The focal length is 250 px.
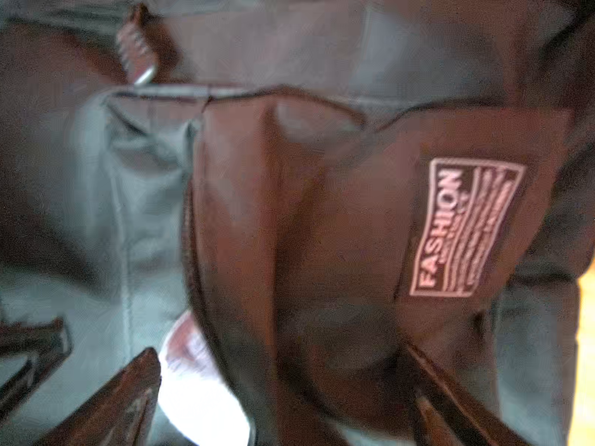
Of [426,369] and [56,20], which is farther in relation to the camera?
[56,20]

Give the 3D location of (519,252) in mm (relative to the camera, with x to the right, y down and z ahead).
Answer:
(82, 10, 98)

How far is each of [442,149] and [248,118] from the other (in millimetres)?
66

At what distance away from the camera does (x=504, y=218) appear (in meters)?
0.09

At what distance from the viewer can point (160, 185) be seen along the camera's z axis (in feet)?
0.34

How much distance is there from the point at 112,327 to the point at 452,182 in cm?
16.8

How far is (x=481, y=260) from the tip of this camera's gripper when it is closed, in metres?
0.08

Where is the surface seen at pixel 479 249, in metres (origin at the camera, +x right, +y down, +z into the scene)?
(0.065, 0.009, 0.094)

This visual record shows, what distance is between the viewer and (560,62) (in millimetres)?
94

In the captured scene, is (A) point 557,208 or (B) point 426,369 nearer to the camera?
(B) point 426,369

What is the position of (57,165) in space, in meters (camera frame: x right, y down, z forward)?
(-0.116, -0.026, 0.113)

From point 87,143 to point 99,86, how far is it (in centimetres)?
2.5

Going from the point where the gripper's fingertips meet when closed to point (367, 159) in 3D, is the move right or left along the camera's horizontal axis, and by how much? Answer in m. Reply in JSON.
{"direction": "right", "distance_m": 0.032}

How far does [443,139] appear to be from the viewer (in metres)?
0.09

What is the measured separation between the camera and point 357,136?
0.09m

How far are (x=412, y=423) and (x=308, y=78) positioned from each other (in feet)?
0.40

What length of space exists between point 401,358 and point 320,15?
4.85 inches

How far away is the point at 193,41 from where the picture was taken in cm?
9.9

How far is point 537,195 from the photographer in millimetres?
92

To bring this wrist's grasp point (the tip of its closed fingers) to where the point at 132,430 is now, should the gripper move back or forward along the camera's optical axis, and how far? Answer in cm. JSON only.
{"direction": "back", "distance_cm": 1.8}

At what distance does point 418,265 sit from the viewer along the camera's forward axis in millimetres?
94

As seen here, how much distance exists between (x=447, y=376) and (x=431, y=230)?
1.66 inches

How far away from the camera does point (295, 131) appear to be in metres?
0.09

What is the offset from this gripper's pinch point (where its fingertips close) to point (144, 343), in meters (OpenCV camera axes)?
(-0.071, 0.010, 0.030)
